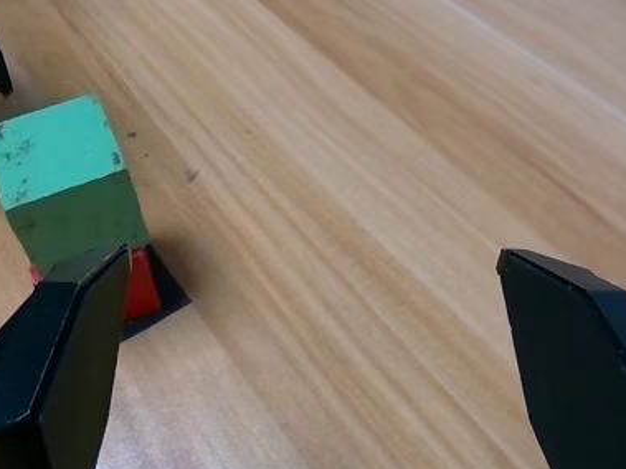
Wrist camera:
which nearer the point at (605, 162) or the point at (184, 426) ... The point at (184, 426)
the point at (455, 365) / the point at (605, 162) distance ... 0.130 metres
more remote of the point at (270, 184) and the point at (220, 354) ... The point at (270, 184)
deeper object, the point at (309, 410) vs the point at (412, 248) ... The point at (412, 248)
